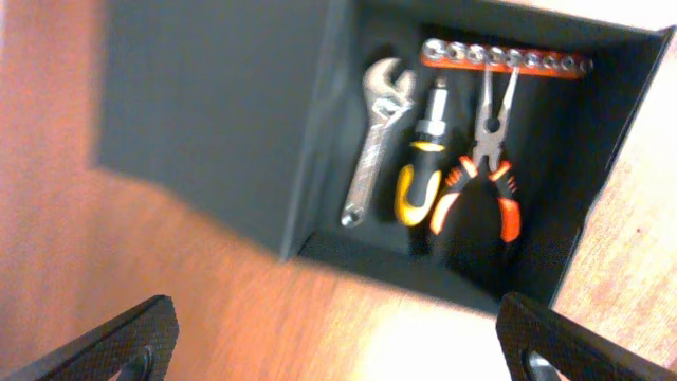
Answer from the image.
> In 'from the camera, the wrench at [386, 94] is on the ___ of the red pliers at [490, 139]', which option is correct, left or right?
left
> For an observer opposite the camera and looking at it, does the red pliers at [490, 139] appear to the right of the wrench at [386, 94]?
no
